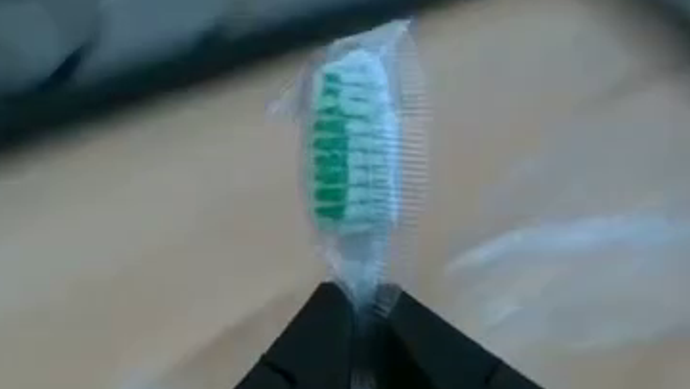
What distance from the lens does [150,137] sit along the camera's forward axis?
30.8 cm

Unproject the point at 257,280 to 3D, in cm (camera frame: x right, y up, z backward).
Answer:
(-4.0, -3.9, -27.8)

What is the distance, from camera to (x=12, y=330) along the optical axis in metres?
0.224

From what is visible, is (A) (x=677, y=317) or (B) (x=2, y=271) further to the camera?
(A) (x=677, y=317)

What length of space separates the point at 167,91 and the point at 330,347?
0.273 meters

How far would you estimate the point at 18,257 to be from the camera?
0.798 ft

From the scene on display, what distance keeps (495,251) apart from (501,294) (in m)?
0.027

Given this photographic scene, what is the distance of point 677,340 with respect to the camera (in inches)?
13.68

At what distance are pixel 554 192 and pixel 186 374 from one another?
0.257m

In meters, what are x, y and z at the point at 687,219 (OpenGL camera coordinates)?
(0.225, -0.017, -0.425)

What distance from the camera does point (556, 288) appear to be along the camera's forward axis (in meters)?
0.342

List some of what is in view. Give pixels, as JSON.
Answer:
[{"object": "wrapped green-bristled toothbrush", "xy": [351, 171]}]

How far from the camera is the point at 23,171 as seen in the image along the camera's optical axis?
269mm

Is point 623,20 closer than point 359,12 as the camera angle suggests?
No

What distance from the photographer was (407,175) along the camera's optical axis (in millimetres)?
358

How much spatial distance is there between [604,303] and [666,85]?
0.279 metres

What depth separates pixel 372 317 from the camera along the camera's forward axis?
0.094m

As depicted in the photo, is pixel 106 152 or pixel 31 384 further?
pixel 106 152
